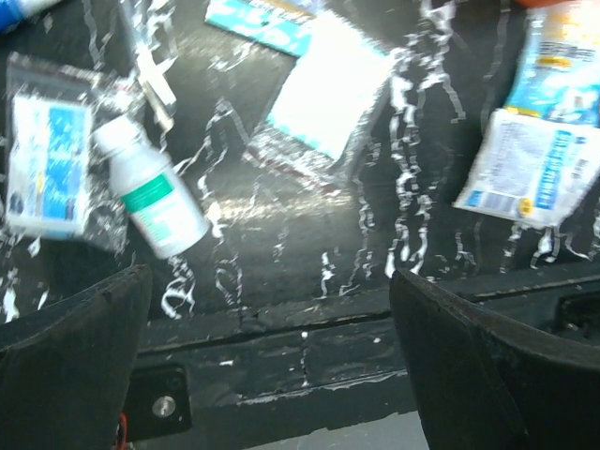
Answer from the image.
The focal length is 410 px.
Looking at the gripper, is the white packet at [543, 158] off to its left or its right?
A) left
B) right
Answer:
B
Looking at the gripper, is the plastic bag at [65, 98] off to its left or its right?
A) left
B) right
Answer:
A
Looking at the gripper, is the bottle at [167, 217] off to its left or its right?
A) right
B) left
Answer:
B
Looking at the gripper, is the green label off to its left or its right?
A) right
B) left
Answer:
B
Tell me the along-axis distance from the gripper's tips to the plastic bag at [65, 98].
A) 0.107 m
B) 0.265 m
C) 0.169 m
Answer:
C
